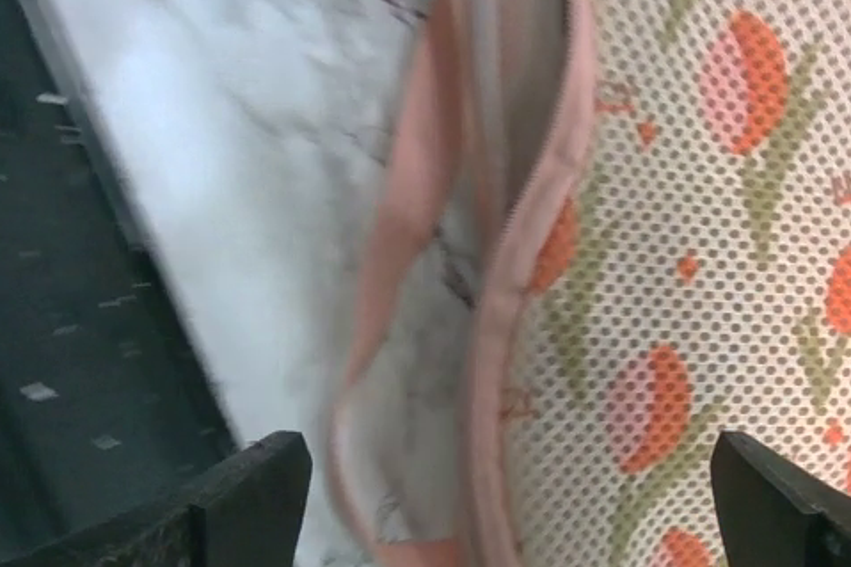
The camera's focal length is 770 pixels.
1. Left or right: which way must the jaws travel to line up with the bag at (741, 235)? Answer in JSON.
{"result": "right"}
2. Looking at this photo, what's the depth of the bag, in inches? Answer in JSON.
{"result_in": 6.9}
